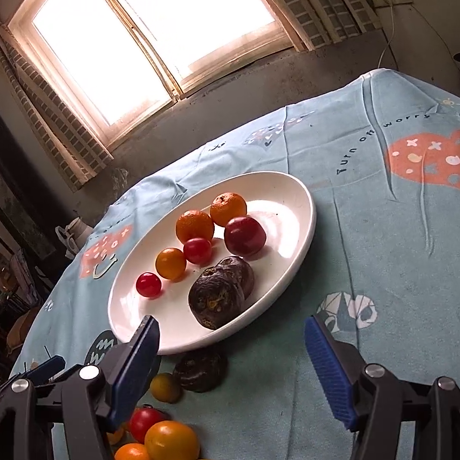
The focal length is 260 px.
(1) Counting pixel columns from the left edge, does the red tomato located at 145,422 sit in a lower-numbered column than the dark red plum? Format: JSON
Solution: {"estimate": "yes"}
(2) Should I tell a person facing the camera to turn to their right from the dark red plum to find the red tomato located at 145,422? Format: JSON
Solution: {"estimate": "yes"}
